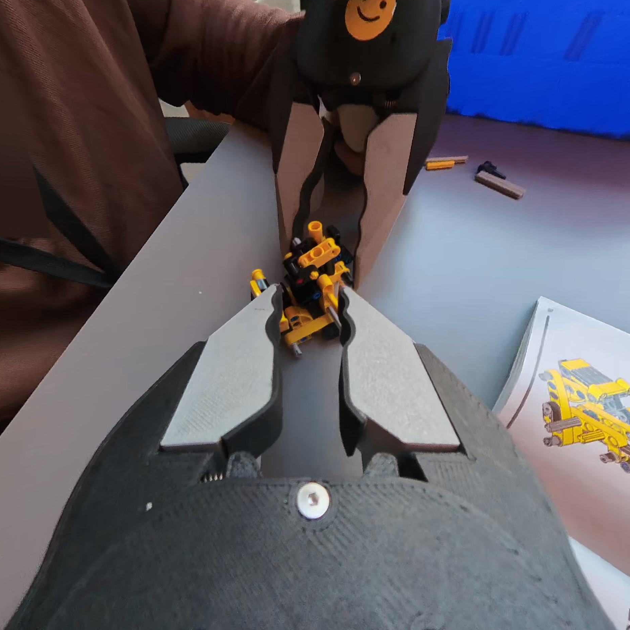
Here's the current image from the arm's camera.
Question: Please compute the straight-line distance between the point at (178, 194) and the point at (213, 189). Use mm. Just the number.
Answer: 58

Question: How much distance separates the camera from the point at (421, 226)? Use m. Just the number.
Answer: 0.219

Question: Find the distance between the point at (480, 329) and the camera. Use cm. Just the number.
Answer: 17.5

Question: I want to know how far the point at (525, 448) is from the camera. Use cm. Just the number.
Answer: 12.9

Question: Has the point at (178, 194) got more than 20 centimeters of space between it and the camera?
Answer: yes

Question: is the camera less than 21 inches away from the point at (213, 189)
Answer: yes

